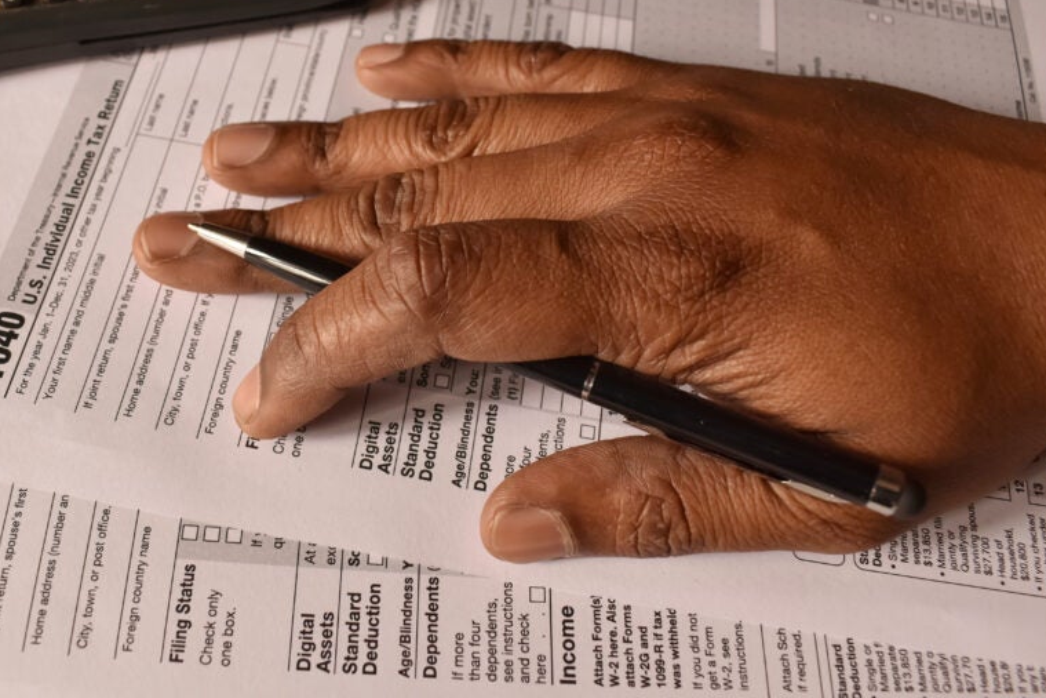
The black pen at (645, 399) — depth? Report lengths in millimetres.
239 millimetres
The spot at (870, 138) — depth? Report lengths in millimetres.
266 millimetres
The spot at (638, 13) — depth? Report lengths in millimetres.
322 millimetres
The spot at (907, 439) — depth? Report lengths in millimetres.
238 millimetres
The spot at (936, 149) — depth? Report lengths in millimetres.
266 millimetres
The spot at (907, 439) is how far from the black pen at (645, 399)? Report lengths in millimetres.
48 millimetres
